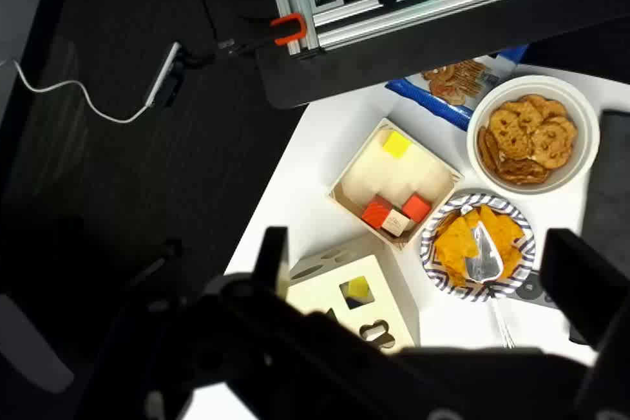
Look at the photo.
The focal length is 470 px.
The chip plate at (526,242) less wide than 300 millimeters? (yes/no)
Yes.
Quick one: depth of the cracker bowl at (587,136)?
58.9 centimeters.
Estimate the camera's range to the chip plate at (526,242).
63.7 centimeters.
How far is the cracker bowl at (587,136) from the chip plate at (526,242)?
15.6 centimeters.
